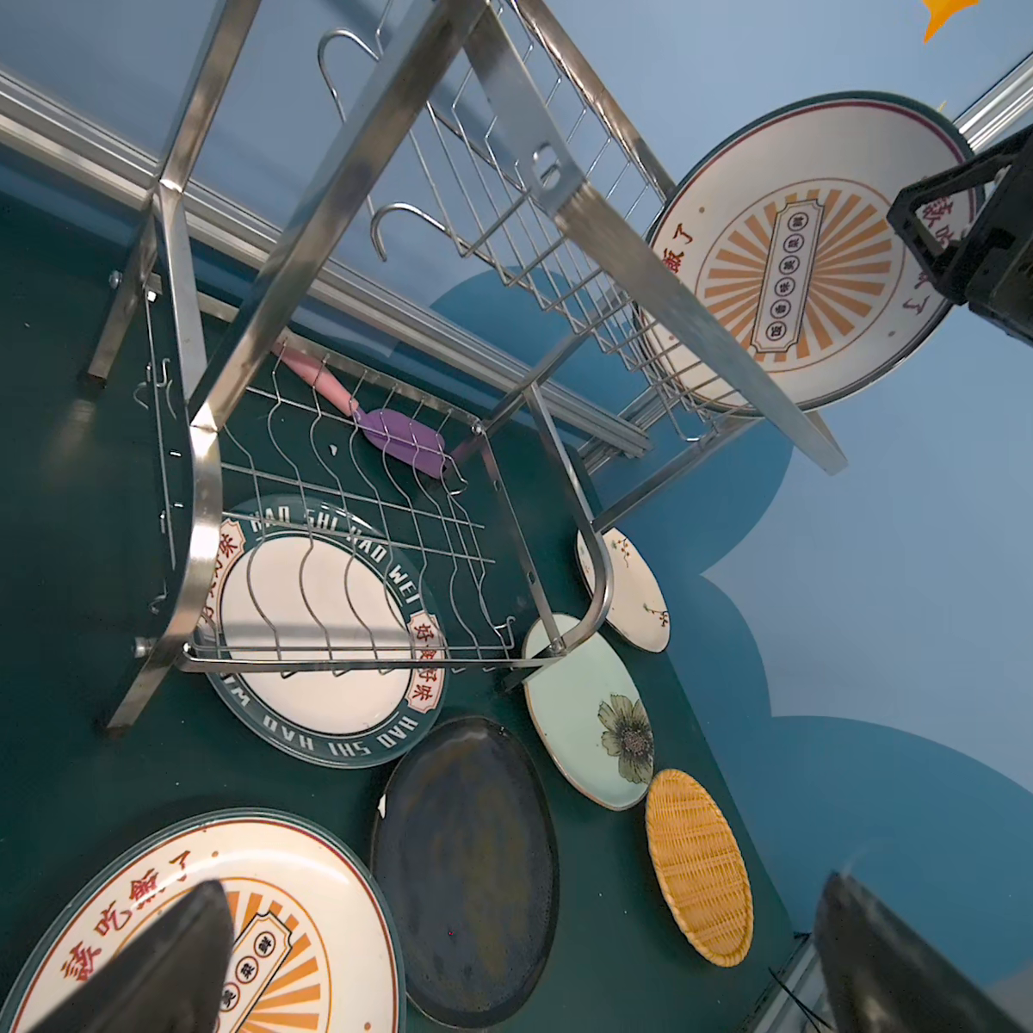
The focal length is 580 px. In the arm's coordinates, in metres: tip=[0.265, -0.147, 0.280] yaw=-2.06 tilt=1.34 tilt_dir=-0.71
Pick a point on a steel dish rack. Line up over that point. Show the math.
Steel dish rack: pixel (549, 184)
Going straight down, the gripper lands: below the picture
Gap right in the picture ≈ -0.038 m
Gap up in the picture ≈ 0.136 m
Picture right, in the arm's axes = (cos(yaw), sin(yaw)) = (cos(-2.06), sin(-2.06)) = (-0.470, -0.883)
Picture up, in the arm's axes = (-sin(yaw), cos(yaw)) = (0.883, -0.470)
Move = gap right * picture right + gap up * picture up = -0.038 * (-0.470, -0.883) + 0.136 * (0.883, -0.470) = (0.138, -0.030) m
New position = tip + move = (0.265, -0.147) + (0.138, -0.030) = (0.403, -0.177) m
Length of the move = sqrt(0.138^2 + (-0.030)^2) = 0.141 m
Lined up before the move (within 0.02 m)? 0.141 >= 0.02, so no
